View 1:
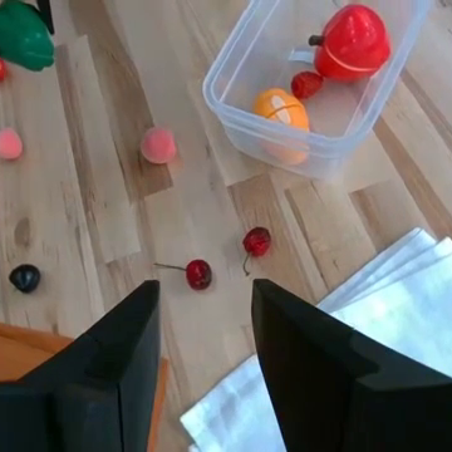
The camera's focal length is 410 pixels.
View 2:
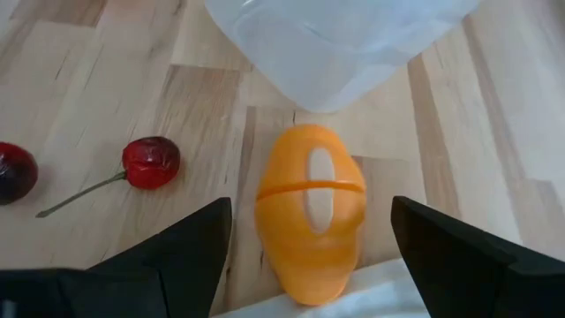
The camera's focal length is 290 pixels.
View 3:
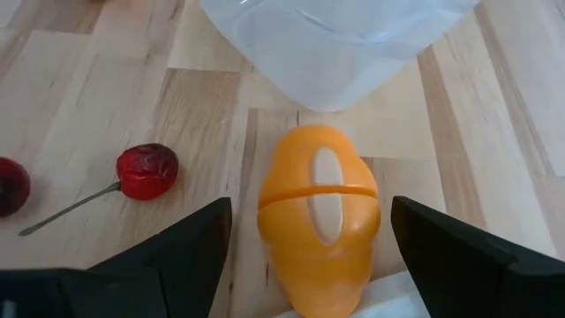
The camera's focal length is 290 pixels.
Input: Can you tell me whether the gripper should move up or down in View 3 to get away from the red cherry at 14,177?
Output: down
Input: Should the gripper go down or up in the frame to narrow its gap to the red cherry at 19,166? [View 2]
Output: up
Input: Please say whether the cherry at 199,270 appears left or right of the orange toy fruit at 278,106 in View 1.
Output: left
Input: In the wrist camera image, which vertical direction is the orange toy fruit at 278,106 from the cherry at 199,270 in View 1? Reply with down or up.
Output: up
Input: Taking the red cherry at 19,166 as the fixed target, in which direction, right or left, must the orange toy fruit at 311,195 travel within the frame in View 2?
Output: left
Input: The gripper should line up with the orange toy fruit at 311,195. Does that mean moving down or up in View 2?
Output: up
